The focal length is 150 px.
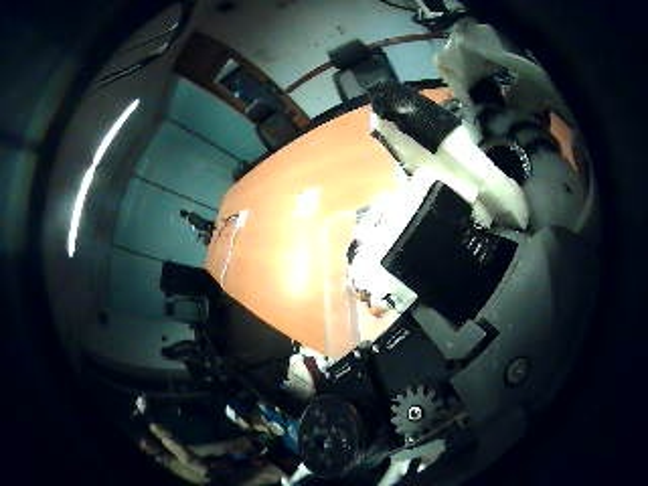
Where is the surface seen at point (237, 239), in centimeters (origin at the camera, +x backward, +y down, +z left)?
(-127.4, 0.9, 77.0)

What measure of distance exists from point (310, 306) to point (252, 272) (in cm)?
56.2

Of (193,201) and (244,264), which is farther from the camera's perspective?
(193,201)

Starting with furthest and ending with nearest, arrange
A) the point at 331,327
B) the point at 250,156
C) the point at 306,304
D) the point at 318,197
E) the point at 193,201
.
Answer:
1. the point at 250,156
2. the point at 193,201
3. the point at 318,197
4. the point at 306,304
5. the point at 331,327

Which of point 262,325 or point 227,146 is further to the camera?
point 227,146

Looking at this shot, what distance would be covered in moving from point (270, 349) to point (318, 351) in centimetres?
179.1

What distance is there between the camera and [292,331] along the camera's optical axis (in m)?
0.639

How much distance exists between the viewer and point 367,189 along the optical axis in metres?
0.627

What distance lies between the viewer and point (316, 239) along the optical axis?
71.4cm

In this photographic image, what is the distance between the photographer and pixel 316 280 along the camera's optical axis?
64.6 centimetres

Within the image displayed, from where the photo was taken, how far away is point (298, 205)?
871 mm

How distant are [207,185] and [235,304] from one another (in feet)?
10.627

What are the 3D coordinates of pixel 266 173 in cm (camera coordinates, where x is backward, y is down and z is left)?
(-134.1, -63.2, 54.2)

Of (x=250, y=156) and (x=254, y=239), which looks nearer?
(x=254, y=239)

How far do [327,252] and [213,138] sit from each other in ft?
15.352

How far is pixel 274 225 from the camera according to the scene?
963mm

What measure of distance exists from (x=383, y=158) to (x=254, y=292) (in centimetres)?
105.0

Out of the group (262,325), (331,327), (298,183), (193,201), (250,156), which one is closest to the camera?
(331,327)

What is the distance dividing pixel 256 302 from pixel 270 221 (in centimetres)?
54.0

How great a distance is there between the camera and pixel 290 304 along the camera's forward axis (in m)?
0.693

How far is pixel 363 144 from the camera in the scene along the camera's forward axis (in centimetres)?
71.6

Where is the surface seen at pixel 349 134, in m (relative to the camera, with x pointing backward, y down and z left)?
(-0.808, -0.635, -0.161)

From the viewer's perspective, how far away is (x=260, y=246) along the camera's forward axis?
3.284 ft
